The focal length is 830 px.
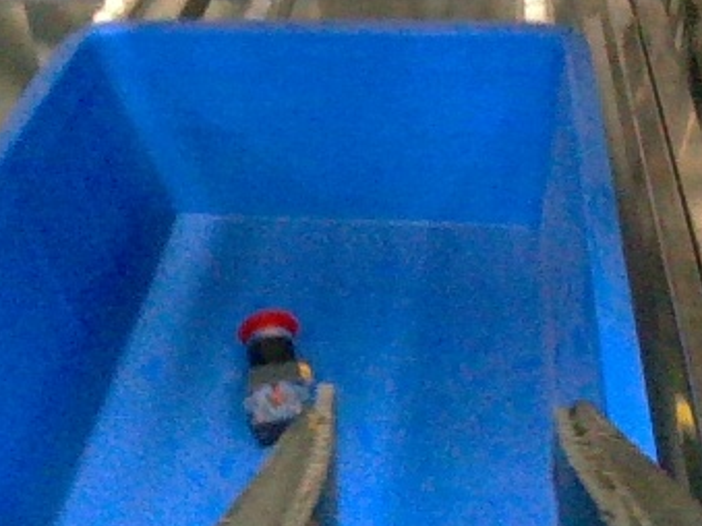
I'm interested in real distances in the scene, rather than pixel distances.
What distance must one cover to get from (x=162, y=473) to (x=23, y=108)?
0.775 ft

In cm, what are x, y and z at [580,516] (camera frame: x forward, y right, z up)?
(8.6, 2.4, -2.6)

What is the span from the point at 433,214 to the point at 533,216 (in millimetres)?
77

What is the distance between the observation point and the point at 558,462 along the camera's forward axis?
9.5cm

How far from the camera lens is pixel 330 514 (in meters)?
0.09

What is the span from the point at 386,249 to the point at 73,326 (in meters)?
0.23

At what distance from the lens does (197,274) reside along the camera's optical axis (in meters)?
0.62

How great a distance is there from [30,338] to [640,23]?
0.70 meters

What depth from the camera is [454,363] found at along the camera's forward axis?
54.8cm

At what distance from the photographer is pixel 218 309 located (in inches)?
23.39

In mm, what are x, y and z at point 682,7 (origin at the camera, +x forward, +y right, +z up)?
(890, 366, 283)

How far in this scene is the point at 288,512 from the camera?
7.7cm

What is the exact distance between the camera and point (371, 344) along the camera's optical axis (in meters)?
0.56

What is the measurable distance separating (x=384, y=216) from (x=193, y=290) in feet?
0.52

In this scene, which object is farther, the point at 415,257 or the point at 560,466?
the point at 415,257

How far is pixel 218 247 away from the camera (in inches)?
25.40

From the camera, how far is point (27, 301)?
48.9 centimetres

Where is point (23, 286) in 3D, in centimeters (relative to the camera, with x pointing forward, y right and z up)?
(48.5, -19.0, -1.4)

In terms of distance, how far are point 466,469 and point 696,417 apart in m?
0.14

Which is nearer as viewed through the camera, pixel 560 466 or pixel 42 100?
pixel 560 466

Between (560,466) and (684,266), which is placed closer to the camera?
(560,466)
